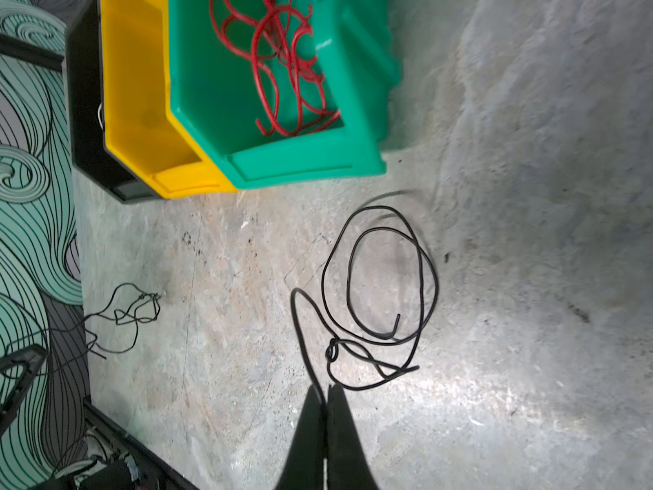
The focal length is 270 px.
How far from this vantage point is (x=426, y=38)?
15.5cm

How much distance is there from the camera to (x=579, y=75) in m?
0.119

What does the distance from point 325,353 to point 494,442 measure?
0.111 m

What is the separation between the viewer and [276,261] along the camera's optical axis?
0.775ft

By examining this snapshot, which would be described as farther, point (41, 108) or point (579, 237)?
point (41, 108)

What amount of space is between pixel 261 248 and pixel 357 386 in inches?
5.15

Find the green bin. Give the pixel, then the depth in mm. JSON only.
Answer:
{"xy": [303, 165], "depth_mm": 165}

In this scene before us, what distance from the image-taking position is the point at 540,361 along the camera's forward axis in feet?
0.439

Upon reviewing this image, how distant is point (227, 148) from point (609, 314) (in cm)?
22.0

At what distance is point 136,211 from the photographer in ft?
1.330

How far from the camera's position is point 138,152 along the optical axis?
25.2cm

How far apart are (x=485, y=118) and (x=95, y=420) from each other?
83.1 centimetres

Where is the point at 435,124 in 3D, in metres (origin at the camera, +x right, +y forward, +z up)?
(0.061, 0.155, 0.064)

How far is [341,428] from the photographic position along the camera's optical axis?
7.3 cm

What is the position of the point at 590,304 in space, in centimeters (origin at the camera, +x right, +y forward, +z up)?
(11.6, 12.2, -2.4)

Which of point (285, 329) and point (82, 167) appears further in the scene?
point (82, 167)

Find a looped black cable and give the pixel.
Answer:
(380,211)

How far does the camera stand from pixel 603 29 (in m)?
0.114

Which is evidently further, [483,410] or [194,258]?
[194,258]
